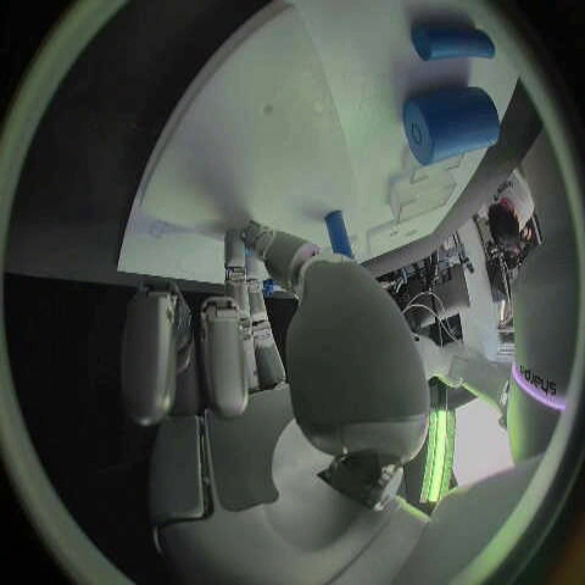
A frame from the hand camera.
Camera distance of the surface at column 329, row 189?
110 millimeters
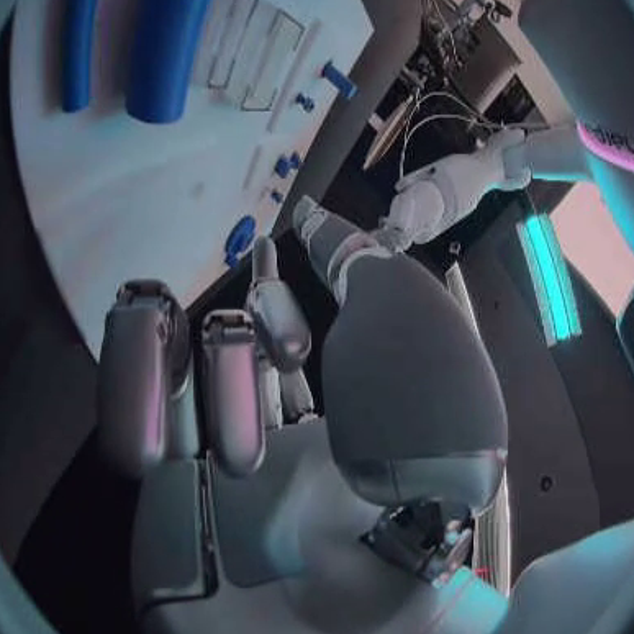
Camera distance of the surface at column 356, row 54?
230 millimeters
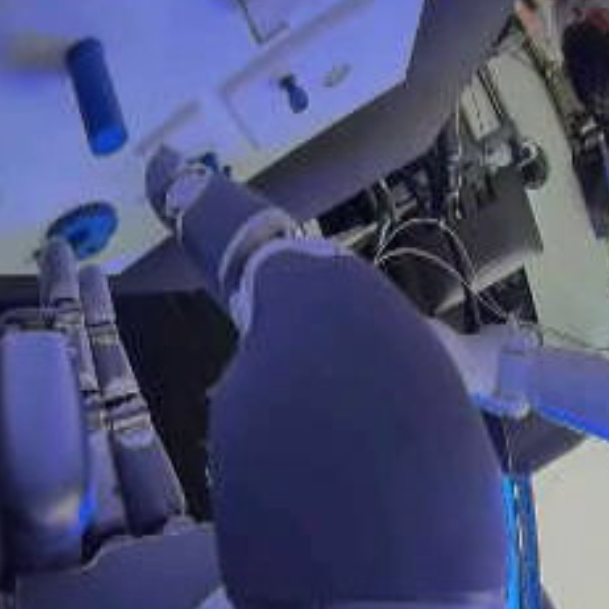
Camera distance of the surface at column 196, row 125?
226 millimeters
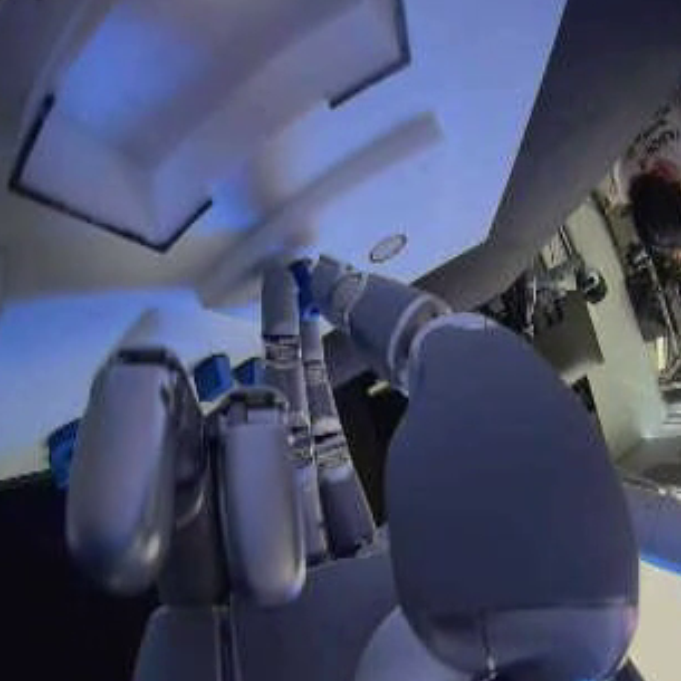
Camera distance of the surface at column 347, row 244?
143 millimeters
